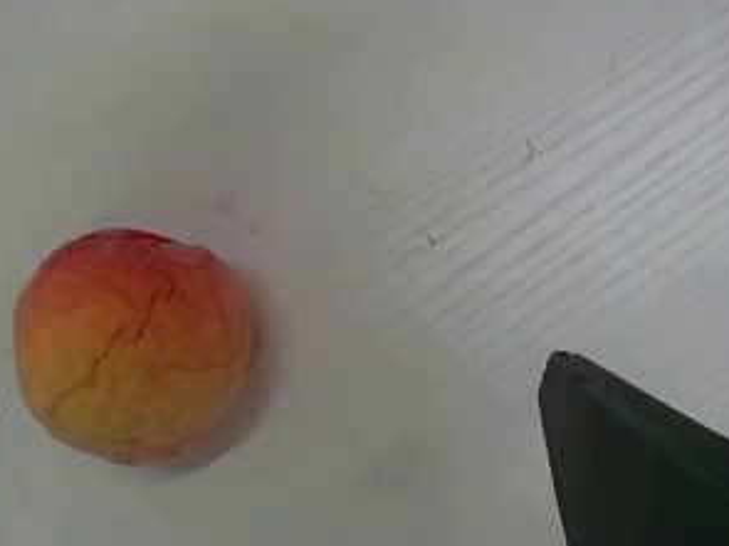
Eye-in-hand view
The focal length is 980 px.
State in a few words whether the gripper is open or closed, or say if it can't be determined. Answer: Can't tell; only one finger is visible
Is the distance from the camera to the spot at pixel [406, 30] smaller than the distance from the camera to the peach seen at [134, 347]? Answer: No.
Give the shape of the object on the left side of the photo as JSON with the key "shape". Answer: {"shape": "round"}
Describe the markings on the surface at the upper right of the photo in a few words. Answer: Parallel diagonal grooves or lines
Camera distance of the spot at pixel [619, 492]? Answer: I'd estimate 0.117 metres.
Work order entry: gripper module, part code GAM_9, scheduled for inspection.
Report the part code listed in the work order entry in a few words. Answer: GAM_9
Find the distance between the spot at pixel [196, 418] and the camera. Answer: Its depth is about 0.265 metres.
